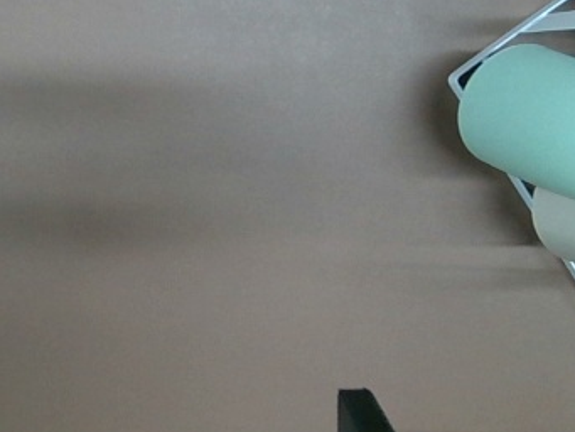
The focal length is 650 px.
Input: Give the depth of the spot at column 368, row 102 relative to the camera.
1: 8.4 in
2: 18.4 in
3: 3.8 in
Output: 2
Input: How far apart, point to point, are the spot at column 9, row 31 and the spot at column 385, row 196?
1: 20.0 in
2: 6.5 in
3: 35.0 in
4: 11.4 in
Output: 4
Input: From this vantage point, how far off is the spot at column 9, row 31?
1: 16.4 in
2: 54.6 in
3: 30.0 in
Output: 1
Input: please estimate depth for the spot at column 456, row 228
1: 51.6 in
2: 19.8 in
3: 31.9 in
Output: 2
Input: what depth is the spot at column 392, row 213 at
1: 34.9 in
2: 19.4 in
Output: 2
Input: How far would I have to move to get from the spot at column 461, row 203 to the spot at column 191, row 353 in a straight line?
1: 9.0 in
2: 13.9 in
Output: 1
